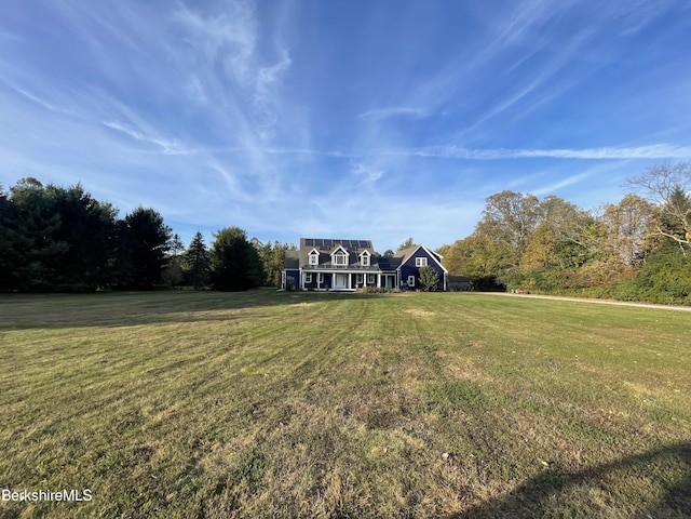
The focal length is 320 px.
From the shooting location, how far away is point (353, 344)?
725 cm

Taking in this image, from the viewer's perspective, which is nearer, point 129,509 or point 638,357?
point 129,509

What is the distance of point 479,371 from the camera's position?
5289 millimetres

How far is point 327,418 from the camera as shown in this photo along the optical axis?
351 cm

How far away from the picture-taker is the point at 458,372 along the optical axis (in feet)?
17.2

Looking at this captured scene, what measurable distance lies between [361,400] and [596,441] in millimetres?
2441

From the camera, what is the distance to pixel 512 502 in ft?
7.48

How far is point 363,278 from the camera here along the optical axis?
37406 mm

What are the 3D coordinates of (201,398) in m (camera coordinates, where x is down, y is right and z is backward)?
(1.73, -1.79, -3.95)

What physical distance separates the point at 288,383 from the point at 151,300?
60.1ft

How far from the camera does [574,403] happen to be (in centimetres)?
399

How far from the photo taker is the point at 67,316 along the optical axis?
11188 mm

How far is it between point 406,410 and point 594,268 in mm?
29454

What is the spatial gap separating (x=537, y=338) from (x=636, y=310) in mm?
12586

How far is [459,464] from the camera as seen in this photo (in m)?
2.71

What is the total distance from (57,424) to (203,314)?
9301mm

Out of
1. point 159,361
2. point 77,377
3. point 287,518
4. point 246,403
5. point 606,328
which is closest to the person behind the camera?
point 287,518

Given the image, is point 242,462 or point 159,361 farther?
point 159,361

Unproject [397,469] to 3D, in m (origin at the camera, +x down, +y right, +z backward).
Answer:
(1.74, 0.43, -2.63)

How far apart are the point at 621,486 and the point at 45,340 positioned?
32.4 feet

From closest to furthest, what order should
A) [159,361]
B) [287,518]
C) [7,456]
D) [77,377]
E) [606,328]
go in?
[287,518], [7,456], [77,377], [159,361], [606,328]

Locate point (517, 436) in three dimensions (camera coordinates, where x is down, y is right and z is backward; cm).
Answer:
(176, 172, -317)

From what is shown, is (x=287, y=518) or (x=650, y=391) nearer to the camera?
(x=287, y=518)
